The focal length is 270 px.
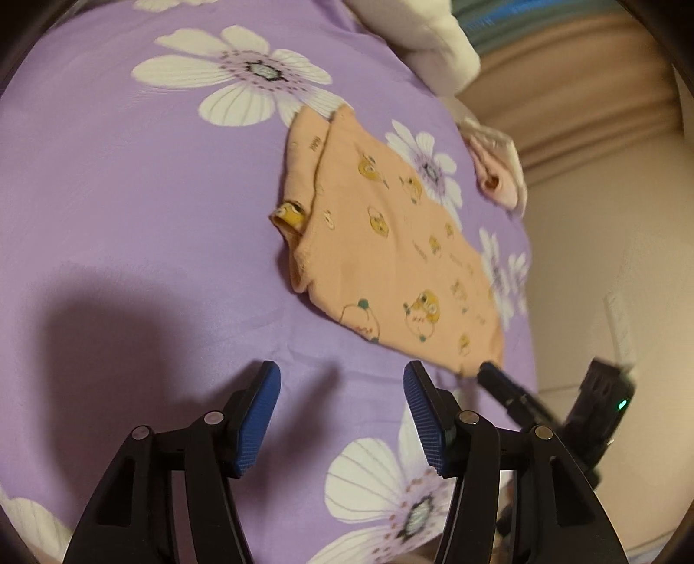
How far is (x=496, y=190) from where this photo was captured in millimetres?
555

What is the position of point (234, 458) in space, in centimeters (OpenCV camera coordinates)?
(-3.2, 4.6, 6.2)

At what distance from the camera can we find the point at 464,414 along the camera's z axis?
76 mm

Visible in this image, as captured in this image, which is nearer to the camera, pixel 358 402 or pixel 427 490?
pixel 358 402

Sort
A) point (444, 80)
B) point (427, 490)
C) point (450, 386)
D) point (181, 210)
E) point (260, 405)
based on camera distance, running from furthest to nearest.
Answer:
1. point (444, 80)
2. point (450, 386)
3. point (427, 490)
4. point (181, 210)
5. point (260, 405)

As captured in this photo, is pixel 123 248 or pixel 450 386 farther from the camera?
pixel 450 386

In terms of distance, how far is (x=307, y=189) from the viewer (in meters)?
0.16

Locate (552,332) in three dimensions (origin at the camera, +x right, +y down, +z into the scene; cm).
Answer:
(99.1, 17.1, 98.4)

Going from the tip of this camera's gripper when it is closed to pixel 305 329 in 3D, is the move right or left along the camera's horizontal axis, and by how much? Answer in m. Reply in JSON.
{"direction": "left", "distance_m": 0.023}

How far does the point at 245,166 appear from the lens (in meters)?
0.15

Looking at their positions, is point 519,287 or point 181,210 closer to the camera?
point 181,210

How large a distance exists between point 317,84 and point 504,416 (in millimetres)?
576

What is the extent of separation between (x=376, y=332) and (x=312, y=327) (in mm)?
51

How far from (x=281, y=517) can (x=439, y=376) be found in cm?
19.5

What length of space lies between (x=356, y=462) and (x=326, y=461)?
2.5 cm

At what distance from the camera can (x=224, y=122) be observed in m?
0.15

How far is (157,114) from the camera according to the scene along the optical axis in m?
0.11

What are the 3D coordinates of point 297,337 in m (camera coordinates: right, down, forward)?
(-0.026, 0.022, 0.145)

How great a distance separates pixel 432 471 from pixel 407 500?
43 millimetres

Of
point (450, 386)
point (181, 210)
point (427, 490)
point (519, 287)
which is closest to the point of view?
point (181, 210)

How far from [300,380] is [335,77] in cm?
41.7

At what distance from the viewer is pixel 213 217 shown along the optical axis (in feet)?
0.42

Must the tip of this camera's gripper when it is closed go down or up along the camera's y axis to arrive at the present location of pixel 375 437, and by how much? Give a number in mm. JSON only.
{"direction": "down", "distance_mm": 60}

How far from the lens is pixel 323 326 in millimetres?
161

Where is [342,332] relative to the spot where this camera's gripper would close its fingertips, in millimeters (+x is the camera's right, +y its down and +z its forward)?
(-1, -12, 40)

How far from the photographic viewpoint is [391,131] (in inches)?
14.89

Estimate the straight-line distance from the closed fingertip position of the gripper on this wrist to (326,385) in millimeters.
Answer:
27
